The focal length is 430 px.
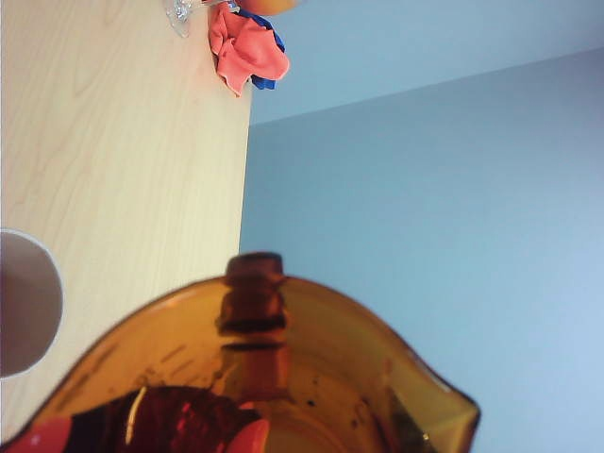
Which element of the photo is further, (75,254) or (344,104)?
(344,104)

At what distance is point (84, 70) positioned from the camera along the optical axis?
438mm

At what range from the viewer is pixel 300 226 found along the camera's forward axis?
6.758 feet

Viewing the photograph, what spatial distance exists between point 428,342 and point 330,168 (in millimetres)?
985

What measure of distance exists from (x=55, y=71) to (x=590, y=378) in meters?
1.735

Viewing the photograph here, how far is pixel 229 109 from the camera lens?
2.649ft

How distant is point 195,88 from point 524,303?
147.8 cm

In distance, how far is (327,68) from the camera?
7.213 ft

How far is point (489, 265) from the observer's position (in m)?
1.749

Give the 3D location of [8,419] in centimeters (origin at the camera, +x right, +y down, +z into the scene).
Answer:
(-21.2, 13.8, 30.3)

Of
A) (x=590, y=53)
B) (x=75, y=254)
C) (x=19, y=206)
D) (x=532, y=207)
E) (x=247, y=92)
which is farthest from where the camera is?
(x=590, y=53)

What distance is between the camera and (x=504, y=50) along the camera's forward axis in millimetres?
2168

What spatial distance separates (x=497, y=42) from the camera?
212.7cm

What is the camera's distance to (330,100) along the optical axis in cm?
239.5

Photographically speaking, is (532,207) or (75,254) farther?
(532,207)

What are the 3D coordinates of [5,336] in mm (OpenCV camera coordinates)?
(-174, 64, 247)

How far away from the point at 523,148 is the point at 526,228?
0.427 m

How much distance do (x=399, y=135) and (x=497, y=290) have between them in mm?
926

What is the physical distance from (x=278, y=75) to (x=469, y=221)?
130.6cm

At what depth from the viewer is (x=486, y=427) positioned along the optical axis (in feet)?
4.820

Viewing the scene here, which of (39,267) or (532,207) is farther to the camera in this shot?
(532,207)

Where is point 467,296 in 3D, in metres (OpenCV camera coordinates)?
(0.634, 0.284, 1.706)

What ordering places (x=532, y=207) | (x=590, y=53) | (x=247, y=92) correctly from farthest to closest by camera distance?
(x=590, y=53), (x=532, y=207), (x=247, y=92)
